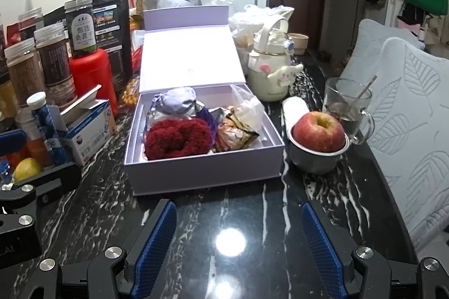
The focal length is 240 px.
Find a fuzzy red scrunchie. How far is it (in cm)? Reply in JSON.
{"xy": [170, 137], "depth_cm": 33.8}
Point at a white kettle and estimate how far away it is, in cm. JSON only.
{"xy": [271, 69], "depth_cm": 49.7}
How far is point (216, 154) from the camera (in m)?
0.31
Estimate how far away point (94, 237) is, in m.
0.26
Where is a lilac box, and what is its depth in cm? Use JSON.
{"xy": [196, 55], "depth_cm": 52.8}
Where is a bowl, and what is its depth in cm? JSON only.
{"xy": [313, 162], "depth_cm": 34.2}
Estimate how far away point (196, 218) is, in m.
0.30
